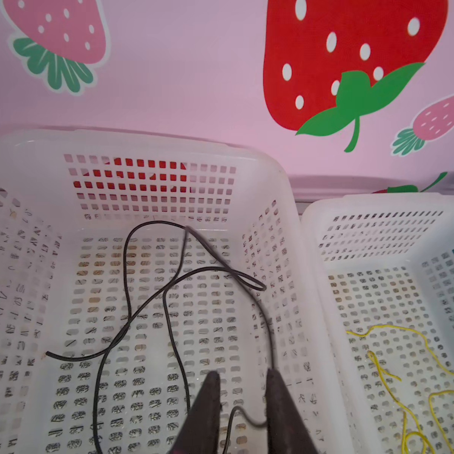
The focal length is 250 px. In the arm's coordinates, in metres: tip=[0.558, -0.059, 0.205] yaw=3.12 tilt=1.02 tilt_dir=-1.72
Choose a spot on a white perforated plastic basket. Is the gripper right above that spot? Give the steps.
White perforated plastic basket: pixel (415, 260)
Where the gripper would land: (205, 397)
Offset right in the image ≈ 0.295 m
Offset up in the image ≈ 0.160 m
Image right, in the arm's axes = (cos(yaw), sin(yaw)) = (cos(3.12), sin(3.12)) = (-1.000, 0.022)
Image up, in the arm's axes = (-sin(yaw), cos(yaw)) = (-0.022, -1.000)
Move = offset right · image right + offset up · image up = 0.295 · (-1.000, 0.022) + 0.160 · (-0.022, -1.000) = (-0.299, -0.154) m
New position = tip + move = (0.558, -0.059) + (-0.299, -0.154) = (0.259, -0.213) m
Distance to move = √((-0.299)² + (-0.154)²) = 0.336 m
Lined up (within 0.02 m)? 0.336 ≥ 0.02, so no
